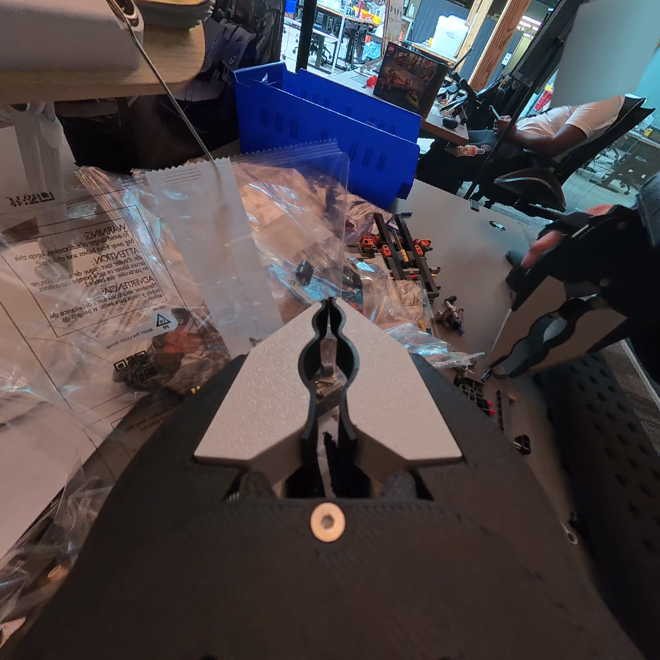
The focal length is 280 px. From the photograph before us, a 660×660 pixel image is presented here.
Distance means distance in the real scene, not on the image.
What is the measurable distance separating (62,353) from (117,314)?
0.039 metres

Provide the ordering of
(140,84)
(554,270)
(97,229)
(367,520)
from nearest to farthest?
1. (367,520)
2. (140,84)
3. (97,229)
4. (554,270)

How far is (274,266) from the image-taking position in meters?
0.246

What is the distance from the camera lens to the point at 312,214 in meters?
0.324

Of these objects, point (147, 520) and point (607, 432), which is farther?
point (607, 432)

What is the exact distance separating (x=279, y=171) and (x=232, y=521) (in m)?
0.416

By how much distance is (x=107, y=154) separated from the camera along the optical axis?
31.8cm

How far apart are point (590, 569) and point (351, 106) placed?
699 mm

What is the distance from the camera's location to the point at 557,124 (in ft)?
4.952

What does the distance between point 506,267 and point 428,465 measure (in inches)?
19.24

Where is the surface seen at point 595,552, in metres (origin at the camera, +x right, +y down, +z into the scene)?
(0.189, 0.158, 0.196)

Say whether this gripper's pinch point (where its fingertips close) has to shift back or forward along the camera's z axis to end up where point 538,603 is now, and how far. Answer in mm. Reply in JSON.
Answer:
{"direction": "back", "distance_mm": 111}

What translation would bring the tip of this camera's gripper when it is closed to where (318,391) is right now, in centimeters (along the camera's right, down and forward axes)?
(-0.9, 6.2, 6.0)

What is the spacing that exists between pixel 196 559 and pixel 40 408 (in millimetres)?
191

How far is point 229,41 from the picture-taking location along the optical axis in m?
0.381

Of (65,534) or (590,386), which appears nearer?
(65,534)

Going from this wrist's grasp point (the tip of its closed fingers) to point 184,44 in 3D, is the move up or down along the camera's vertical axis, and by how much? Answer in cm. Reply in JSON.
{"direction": "up", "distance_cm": 13.4}

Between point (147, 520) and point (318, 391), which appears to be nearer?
point (147, 520)

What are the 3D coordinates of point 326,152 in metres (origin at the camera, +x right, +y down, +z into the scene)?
(-0.005, -0.265, 0.413)

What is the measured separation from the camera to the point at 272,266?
0.246m

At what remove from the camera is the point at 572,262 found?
225mm

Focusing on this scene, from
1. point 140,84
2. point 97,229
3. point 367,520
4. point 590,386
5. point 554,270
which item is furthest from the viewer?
point 590,386

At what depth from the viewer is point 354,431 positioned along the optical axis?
70 mm

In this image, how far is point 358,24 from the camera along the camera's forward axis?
4321 mm

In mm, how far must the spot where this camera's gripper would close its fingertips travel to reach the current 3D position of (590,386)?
303

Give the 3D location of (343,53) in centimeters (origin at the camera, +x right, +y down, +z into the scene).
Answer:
(22.8, -464.5, 464.5)

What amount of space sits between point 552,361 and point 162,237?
1.158ft
